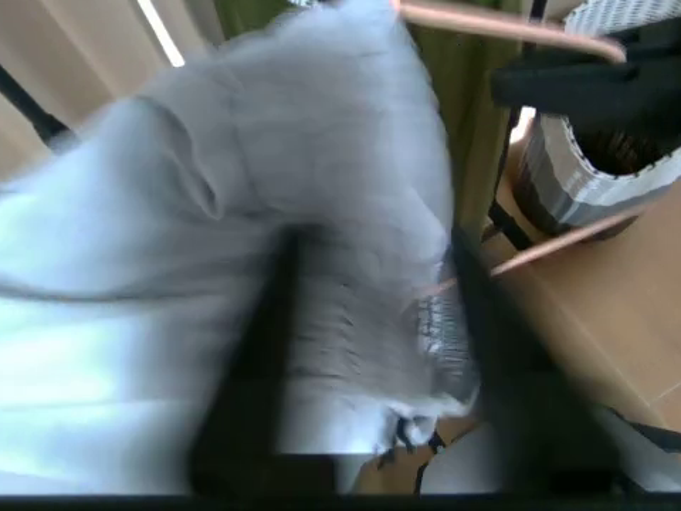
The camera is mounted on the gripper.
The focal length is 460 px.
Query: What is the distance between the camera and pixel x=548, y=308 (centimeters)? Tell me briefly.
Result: Its depth is about 121.3cm.
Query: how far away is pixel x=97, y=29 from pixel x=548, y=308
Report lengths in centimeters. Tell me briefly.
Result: It's about 115.9cm.
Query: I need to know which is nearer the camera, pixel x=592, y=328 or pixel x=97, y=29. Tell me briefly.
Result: It's pixel x=97, y=29.
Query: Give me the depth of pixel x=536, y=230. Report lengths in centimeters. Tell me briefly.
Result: 128.7cm from the camera.
